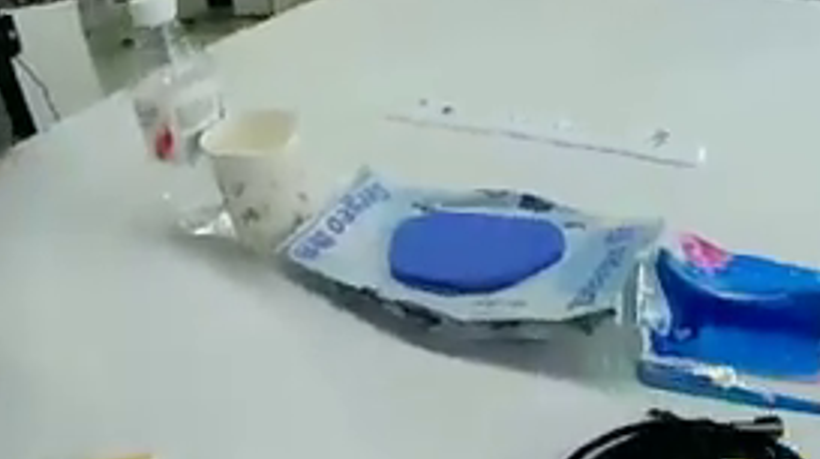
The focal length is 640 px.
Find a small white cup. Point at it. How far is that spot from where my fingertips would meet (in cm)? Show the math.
Where the fingertips would meet: at (477, 444), depth ≈ 12.8 cm
Small white cup: at (253, 160), depth ≈ 37.0 cm
Forward = object depth − fingertip depth = 37.0 − 12.8 = 24.2 cm
Right of the fingertips ≈ -11.3 cm
Down from the fingertips ≈ -7.1 cm
Distance = √(forward² + right² + down²) = √(24.2² + (-11.3)² + (-7.1)²) = 27.6 cm
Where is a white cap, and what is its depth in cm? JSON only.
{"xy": [154, 10], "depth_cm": 37.4}
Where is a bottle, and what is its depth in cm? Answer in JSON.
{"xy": [181, 94], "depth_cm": 39.3}
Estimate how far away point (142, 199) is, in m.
0.510
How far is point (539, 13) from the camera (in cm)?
85.2
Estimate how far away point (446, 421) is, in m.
0.277
